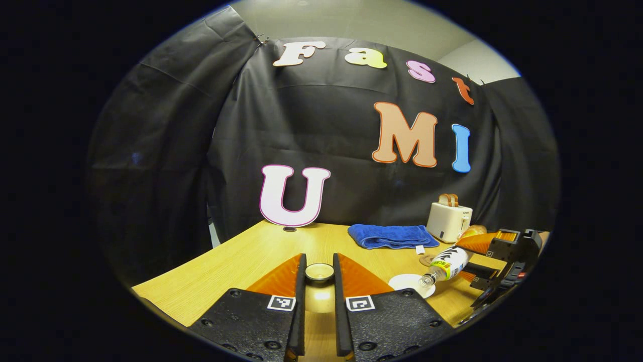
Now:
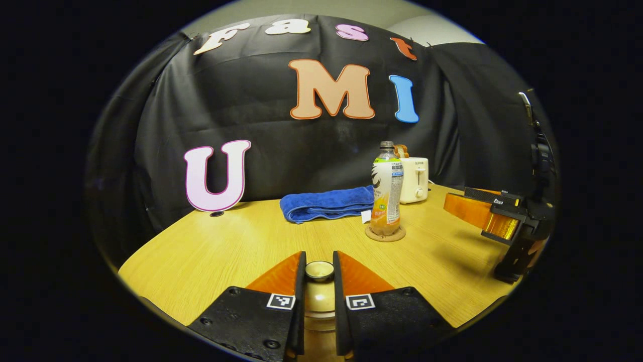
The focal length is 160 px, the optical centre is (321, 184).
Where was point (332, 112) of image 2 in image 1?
[404, 159]
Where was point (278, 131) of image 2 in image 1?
[356, 167]
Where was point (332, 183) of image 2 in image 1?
[392, 218]
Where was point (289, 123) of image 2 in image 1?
[367, 163]
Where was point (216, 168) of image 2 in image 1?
[292, 187]
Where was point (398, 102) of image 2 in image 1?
[456, 152]
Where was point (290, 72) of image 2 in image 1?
[374, 113]
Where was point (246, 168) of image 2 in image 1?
[323, 194]
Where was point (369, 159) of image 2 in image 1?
[426, 203]
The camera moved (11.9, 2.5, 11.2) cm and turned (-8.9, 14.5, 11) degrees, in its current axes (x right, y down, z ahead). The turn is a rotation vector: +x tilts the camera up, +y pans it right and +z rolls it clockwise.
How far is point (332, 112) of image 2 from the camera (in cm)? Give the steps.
Same point in image 1: (404, 159)
Lens distortion: too large to triangulate
Depth by eye: about 55.9 cm
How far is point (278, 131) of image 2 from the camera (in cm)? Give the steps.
Same point in image 1: (356, 167)
Lens distortion: too large to triangulate
Depth by eye: about 56.0 cm
